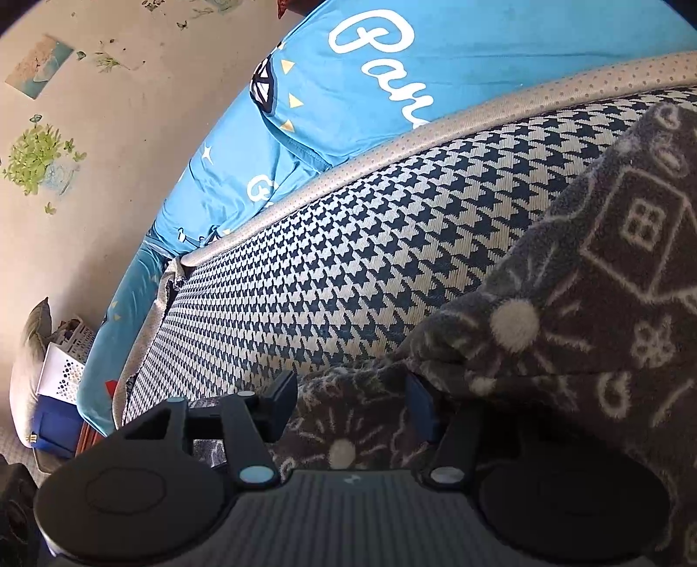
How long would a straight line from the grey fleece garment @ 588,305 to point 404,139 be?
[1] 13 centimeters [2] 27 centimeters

2

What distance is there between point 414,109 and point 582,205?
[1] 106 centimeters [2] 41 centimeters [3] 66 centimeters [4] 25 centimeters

4

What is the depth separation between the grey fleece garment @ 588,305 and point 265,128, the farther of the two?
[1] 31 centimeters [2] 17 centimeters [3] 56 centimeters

1

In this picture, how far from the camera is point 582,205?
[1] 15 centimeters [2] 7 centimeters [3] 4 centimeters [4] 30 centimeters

2

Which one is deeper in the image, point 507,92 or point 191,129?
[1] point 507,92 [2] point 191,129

2

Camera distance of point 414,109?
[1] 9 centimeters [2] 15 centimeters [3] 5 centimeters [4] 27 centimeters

4

